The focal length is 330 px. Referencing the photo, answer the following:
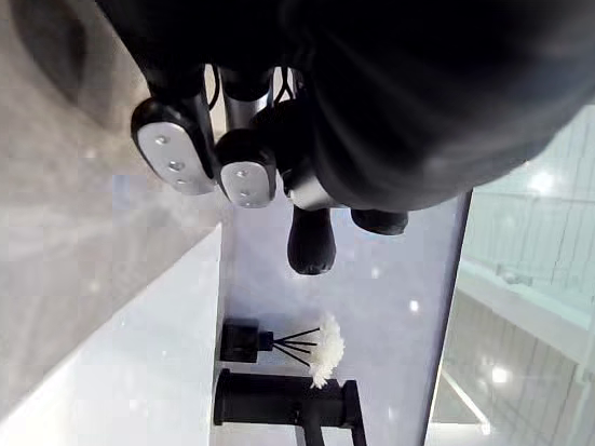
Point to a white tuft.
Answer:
(326, 343)

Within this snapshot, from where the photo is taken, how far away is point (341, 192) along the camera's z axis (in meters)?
0.082

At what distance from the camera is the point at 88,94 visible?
7.7 centimetres

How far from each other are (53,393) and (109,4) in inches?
3.38

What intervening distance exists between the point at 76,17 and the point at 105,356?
91mm

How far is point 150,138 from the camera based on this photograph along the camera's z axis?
87 mm

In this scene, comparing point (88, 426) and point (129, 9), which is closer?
point (129, 9)

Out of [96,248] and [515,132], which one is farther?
[96,248]

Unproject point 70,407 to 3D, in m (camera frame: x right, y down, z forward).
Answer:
(-0.060, 0.049, 0.085)

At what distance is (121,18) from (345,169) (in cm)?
5.3

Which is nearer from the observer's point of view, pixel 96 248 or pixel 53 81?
pixel 53 81

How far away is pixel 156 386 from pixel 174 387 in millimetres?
25

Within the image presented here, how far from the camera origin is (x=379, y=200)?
7.6 cm

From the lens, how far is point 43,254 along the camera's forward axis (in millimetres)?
70

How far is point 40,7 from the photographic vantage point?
59 millimetres

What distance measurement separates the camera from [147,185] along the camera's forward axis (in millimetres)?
114

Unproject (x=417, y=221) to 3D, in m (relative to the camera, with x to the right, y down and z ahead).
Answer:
(0.201, -0.001, 0.545)

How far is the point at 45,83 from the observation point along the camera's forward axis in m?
0.063
